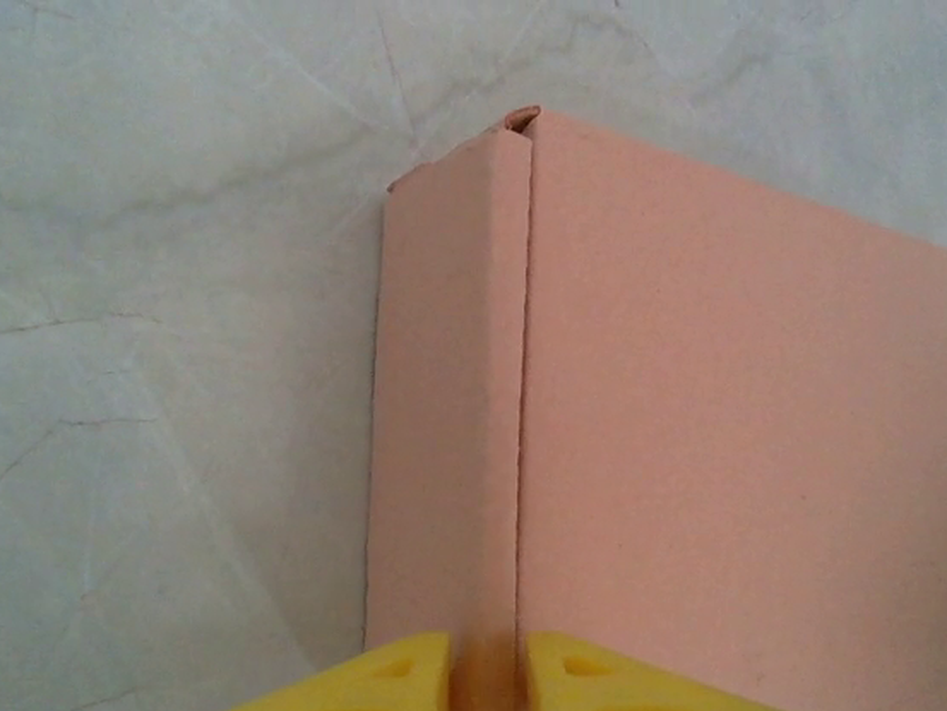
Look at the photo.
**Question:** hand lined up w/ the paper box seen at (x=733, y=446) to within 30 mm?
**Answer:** Nope.

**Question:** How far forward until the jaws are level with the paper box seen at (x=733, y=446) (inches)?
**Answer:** 1.3 in.

